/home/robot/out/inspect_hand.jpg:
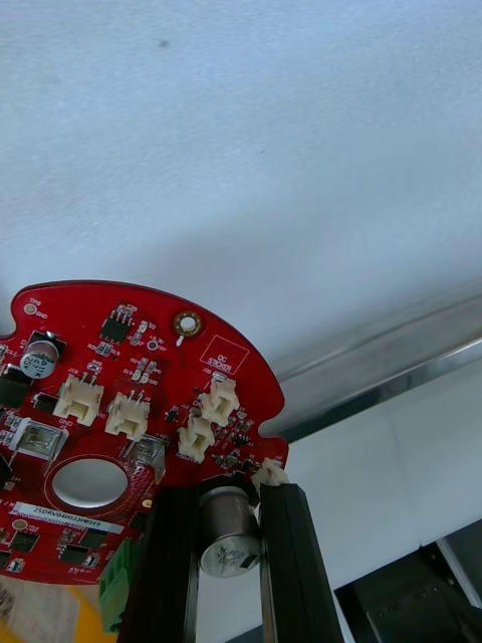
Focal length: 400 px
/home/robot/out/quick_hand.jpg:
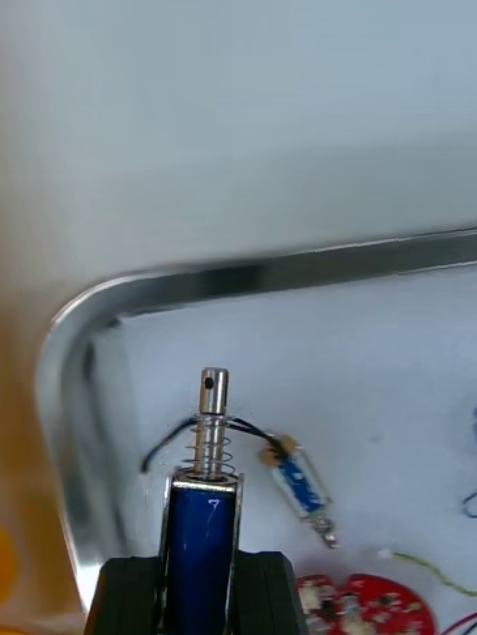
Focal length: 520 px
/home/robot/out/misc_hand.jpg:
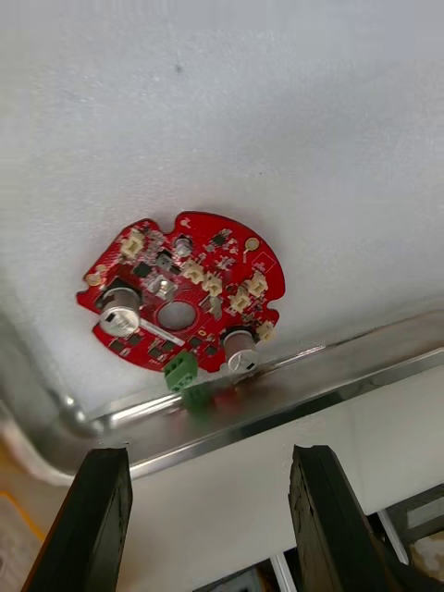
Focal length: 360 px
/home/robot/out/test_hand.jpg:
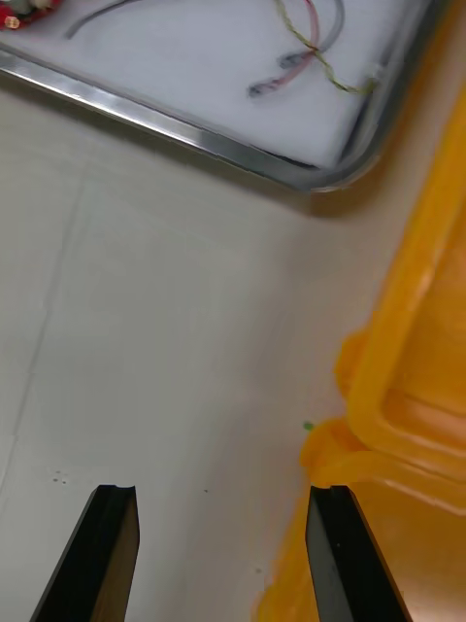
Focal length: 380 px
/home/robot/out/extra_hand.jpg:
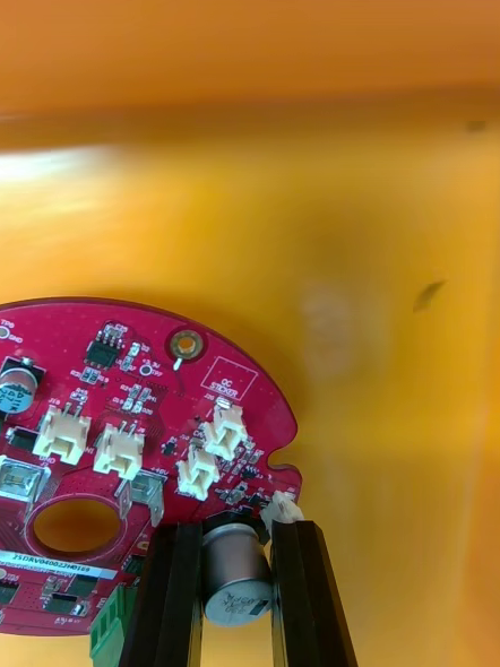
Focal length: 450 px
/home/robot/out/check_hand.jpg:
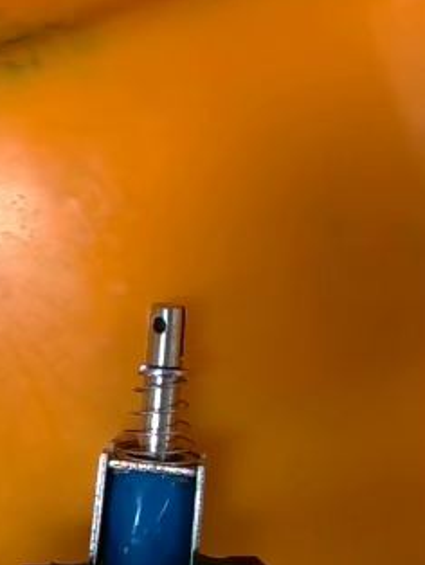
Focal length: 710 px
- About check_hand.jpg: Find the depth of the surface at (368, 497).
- 12.0 cm
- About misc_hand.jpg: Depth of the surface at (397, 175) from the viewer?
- 17.5 cm
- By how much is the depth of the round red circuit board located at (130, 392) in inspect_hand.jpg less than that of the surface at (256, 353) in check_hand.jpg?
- 2.6 cm
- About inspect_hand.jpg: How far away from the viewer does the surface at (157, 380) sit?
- 9.2 cm
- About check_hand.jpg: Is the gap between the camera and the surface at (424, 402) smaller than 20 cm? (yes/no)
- Yes
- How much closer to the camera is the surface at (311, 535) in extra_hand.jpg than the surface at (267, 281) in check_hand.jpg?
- 2.1 cm
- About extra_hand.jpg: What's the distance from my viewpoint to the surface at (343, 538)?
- 13.0 cm
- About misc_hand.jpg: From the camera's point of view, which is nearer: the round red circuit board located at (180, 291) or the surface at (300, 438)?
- The round red circuit board located at (180, 291)
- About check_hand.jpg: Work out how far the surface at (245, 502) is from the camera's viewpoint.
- 11.7 cm
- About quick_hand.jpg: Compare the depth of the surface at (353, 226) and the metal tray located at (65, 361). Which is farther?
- The surface at (353, 226)
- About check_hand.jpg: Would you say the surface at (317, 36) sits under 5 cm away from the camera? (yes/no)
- No
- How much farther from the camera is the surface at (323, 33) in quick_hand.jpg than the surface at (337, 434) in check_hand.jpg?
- 5.7 cm
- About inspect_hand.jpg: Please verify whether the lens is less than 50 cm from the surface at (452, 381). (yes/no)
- Yes
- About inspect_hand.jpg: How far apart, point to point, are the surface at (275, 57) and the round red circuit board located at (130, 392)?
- 13.6 cm
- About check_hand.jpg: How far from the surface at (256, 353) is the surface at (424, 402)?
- 2.9 cm
